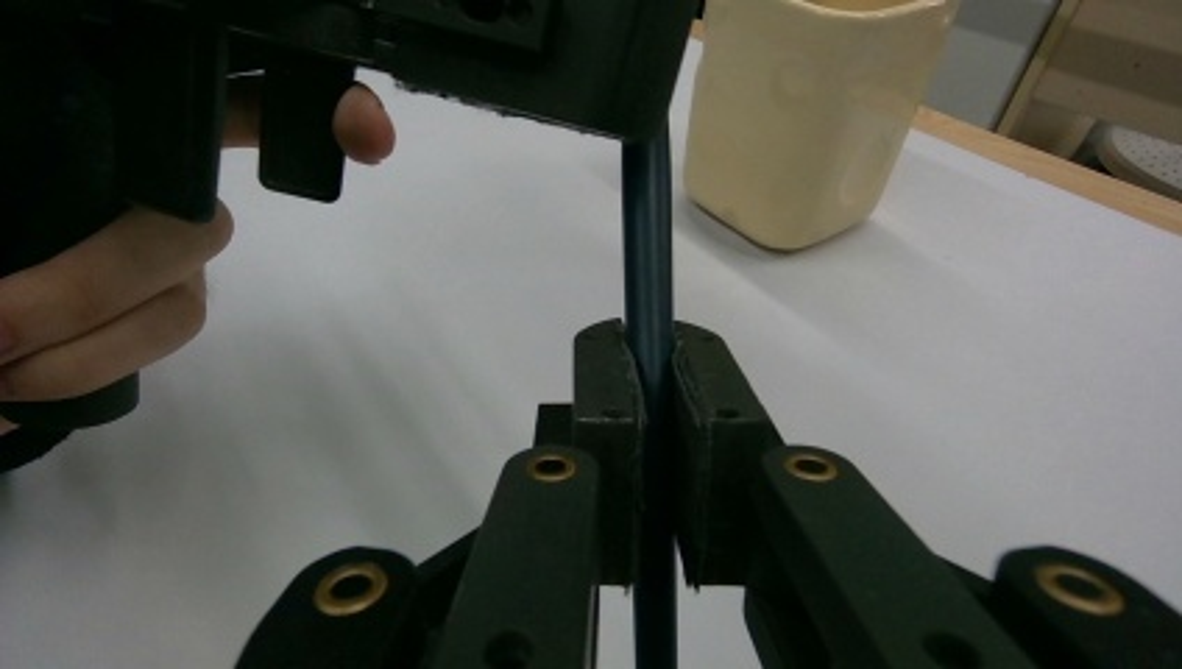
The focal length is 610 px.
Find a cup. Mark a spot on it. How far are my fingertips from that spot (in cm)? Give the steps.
Where the fingertips would meet: at (637, 369), depth ≈ 11.2 cm
Cup: at (815, 68), depth ≈ 22.6 cm
Forward = object depth - fingertip depth = 22.6 - 11.2 = 11.4 cm
Right of the fingertips ≈ 7.6 cm
Down from the fingertips ≈ -10.6 cm
Straight-line distance = sqrt(forward^2 + right^2 + down^2) = sqrt(11.4^2 + 7.6^2 + (-10.6)^2) = 17.3 cm
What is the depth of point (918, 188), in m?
0.344
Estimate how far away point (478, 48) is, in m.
0.081
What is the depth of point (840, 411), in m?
0.221
